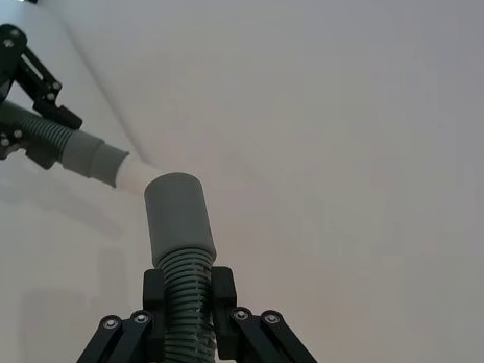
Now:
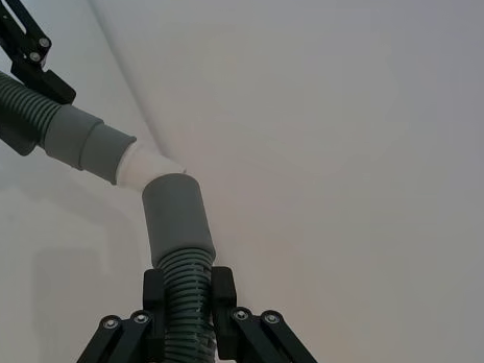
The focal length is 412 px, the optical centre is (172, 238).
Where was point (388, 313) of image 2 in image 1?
[327, 284]
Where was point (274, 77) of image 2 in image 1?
[217, 109]
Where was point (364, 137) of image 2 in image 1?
[291, 148]
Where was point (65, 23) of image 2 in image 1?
hidden
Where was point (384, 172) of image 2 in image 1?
[310, 174]
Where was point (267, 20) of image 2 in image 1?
[206, 64]
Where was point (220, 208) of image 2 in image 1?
hidden
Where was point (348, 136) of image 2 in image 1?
[279, 149]
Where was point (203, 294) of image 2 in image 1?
on the gripper
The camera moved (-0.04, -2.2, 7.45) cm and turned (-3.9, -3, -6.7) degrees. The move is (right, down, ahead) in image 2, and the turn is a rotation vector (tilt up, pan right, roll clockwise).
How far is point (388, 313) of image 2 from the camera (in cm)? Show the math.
In image 1: (327, 284)
Lens distortion: small
Corrected for the turn = (327, 284) rotated by (3.9, 3, 6.7) degrees = (346, 276)
Parallax in x = 346 − 388 = -42 px
Pixels from centre = 346 − 172 = 174 px
Depth = (focal length × move right − pixels from centre × move ahead) ÷ parallax = (412 × (-0.04) − 174 × 7.45) ÷ (-42) = (-16.48 − 1296.3) ÷ (-42) = -1312.78 ÷ (-42) = 31.3 cm
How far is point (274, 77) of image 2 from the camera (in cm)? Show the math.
In image 1: (217, 109)
Lens distortion: small
Corrected for the turn = (217, 109) rotated by (3.9, 3, 6.7) degrees = (257, 84)
Parallax in x = 257 − 274 = -17 px
Pixels from centre = 257 − 172 = 85 px
Depth = (focal length × move right − pixels from centre × move ahead) ÷ parallax = (412 × (-0.04) − 85 × 7.45) ÷ (-17) = (-16.48 − 633.25) ÷ (-17) = -649.73 ÷ (-17) = 38.2 cm
